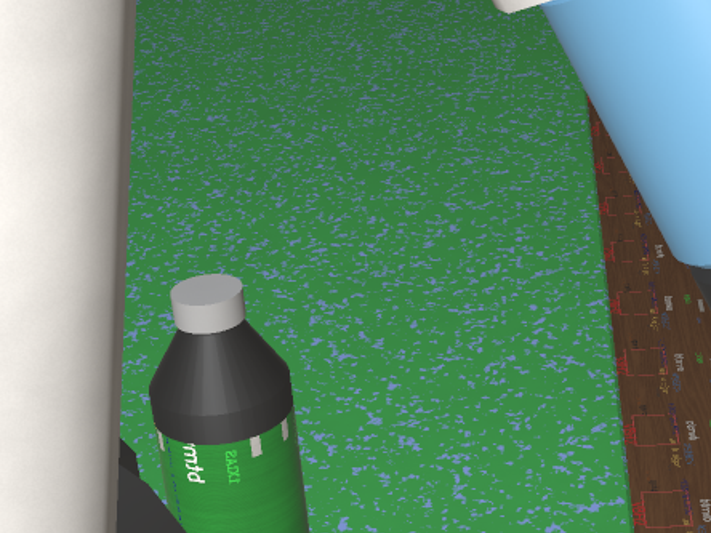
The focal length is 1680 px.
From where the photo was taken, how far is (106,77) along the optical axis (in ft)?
1.463

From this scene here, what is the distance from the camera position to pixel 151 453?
865 millimetres

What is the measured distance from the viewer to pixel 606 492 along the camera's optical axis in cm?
79.2

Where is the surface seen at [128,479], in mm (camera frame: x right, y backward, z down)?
(-78, -584, 73)

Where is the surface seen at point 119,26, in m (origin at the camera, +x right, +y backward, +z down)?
(-0.061, -0.443, -0.062)

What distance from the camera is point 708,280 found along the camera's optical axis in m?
0.344

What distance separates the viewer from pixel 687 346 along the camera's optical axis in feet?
7.839

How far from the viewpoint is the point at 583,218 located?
1084 mm

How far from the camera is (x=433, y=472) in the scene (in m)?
0.822

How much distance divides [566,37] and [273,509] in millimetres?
424

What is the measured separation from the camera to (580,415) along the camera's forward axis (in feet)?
2.817

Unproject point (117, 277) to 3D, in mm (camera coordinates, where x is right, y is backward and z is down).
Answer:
(-69, -491, 3)

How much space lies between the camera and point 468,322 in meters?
0.965
